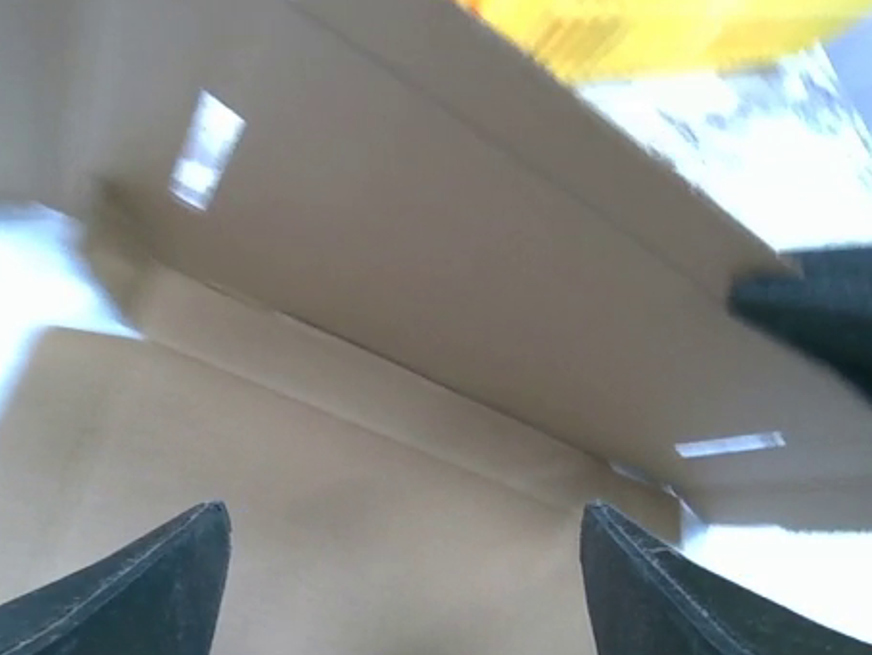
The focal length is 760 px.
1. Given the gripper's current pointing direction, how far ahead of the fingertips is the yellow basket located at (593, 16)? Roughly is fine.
0.27 m.
